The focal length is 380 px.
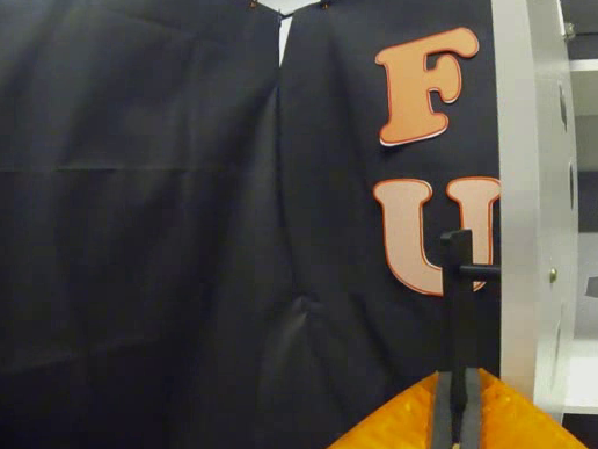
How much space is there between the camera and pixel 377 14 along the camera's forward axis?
0.598 meters

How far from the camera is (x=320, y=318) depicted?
81.6cm

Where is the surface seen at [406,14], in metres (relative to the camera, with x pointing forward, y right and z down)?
(0.560, 0.157, -0.435)

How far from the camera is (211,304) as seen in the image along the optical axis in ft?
2.497

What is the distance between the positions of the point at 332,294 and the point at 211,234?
0.289 meters

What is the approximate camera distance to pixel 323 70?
0.690 metres

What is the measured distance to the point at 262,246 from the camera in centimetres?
80.2

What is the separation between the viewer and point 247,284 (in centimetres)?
78.4

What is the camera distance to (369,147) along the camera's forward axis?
0.679 metres

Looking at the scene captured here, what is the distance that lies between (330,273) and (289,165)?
10.61 inches

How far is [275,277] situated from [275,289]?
0.029 metres

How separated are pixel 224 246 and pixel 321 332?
0.994ft

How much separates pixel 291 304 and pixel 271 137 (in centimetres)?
41.8

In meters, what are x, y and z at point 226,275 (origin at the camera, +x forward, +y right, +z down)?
(0.768, -0.158, 0.118)

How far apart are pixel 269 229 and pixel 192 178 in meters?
0.206

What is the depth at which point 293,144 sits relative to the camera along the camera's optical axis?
770mm

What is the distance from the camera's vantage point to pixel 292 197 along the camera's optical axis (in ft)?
2.611

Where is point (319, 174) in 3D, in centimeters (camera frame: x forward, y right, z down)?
(74.0, 3.9, -11.2)
